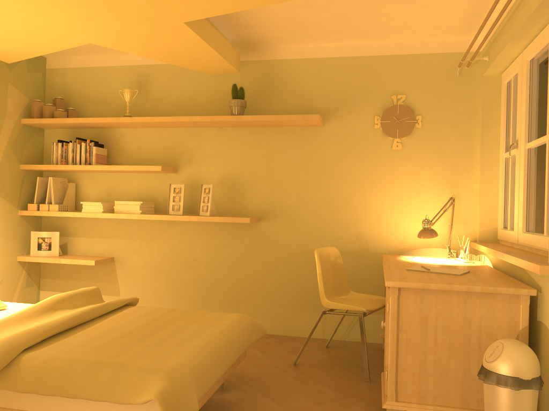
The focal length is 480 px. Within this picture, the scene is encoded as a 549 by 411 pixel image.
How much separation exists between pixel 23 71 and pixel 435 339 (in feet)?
13.0

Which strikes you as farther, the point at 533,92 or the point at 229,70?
the point at 229,70

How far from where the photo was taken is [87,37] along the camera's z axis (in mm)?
3132

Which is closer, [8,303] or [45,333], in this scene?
[45,333]

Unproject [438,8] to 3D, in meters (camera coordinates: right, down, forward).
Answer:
(1.08, -1.30, 3.12)

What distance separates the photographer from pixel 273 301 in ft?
13.0

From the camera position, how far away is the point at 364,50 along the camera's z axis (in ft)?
12.5

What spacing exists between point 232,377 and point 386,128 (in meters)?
2.19

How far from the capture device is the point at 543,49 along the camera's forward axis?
2.72 m

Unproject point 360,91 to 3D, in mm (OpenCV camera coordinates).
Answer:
(688, -921, 3827)

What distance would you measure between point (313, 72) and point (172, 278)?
2130 mm

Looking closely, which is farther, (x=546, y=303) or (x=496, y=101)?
(x=496, y=101)

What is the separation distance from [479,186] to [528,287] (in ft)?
4.96

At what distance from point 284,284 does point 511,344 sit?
218cm

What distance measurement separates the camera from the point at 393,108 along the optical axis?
375cm

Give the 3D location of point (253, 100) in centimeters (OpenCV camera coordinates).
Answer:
(-18, -89, 401)

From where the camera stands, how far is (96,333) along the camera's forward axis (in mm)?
2315

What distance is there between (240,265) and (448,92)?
2.17 metres

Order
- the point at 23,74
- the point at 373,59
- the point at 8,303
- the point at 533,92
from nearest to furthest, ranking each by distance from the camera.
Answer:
the point at 533,92
the point at 8,303
the point at 373,59
the point at 23,74

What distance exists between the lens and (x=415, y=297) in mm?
2325

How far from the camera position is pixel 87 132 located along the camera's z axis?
434cm

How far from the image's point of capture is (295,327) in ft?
12.9

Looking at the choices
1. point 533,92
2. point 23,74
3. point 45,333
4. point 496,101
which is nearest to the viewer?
point 45,333
